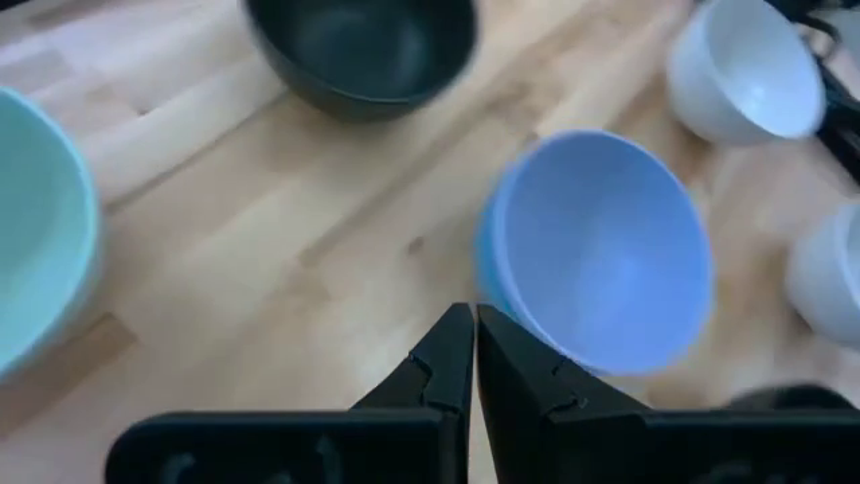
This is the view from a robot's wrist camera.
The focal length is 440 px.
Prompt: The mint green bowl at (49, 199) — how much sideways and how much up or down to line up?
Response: 0.212 meters left; 0.002 meters up.

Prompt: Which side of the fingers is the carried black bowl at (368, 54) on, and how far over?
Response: 0.059 meters left.

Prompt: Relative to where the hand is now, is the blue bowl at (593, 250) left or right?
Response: Right.

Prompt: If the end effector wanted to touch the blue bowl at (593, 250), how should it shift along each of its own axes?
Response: 0.110 meters right; 0.060 meters down; 0.212 meters forward.

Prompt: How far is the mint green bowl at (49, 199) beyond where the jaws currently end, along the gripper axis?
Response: 0.122 meters.

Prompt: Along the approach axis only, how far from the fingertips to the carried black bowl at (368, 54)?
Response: 0.255 meters.

